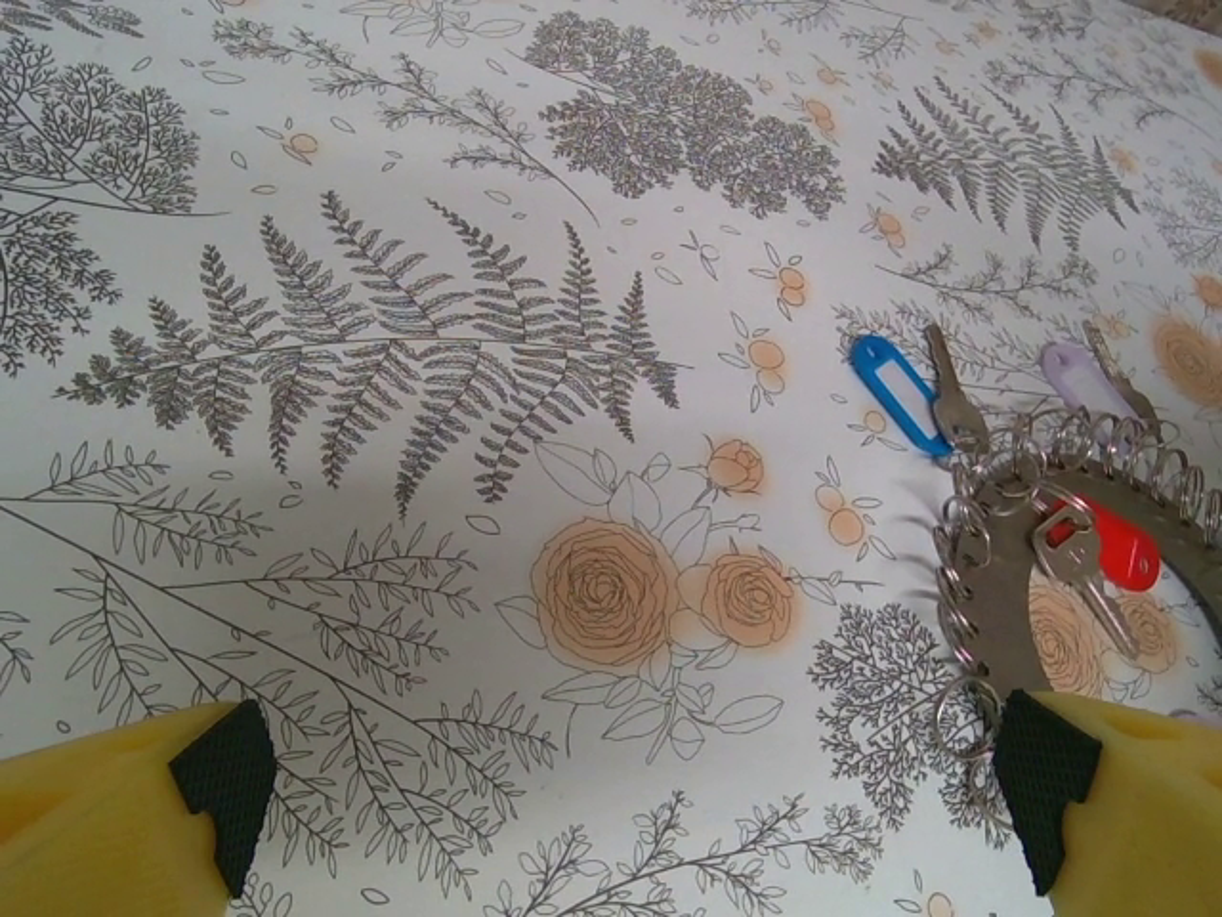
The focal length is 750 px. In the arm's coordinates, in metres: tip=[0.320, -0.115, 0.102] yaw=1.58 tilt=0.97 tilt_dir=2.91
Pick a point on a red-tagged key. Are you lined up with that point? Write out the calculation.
Red-tagged key: pixel (1131, 562)
Spot straight below the gripper: (503, 782)
Gap right in the picture ≈ 0.211 m
Gap up in the picture ≈ 0.071 m
Picture right, in the arm's axes = (cos(yaw), sin(yaw)) = (cos(1.58), sin(1.58)) = (-0.009, 1.000)
Picture up, in the arm's axes = (-sin(yaw), cos(yaw)) = (-1.000, -0.009)
Move = gap right * picture right + gap up * picture up = 0.211 * (-0.009, 1.000) + 0.071 * (-1.000, -0.009) = (-0.073, 0.210) m
Target = tip + move = (0.320, -0.115) + (-0.073, 0.210) = (0.247, 0.095) m
Distance to move = sqrt((-0.073)^2 + 0.210^2) = 0.222 m
Lined up (within 0.02 m)? 0.222 >= 0.02, so no
